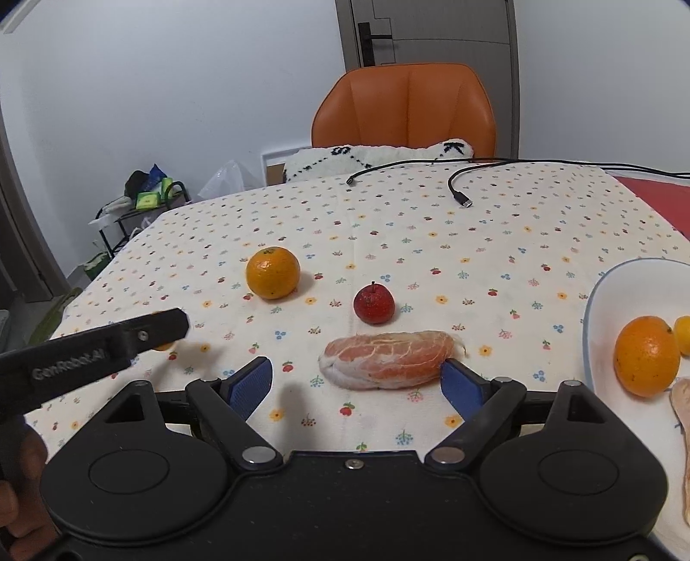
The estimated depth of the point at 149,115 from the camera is 53.2 inches.
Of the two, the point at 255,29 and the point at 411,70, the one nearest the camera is the point at 411,70.
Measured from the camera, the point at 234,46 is 46.8 inches away.
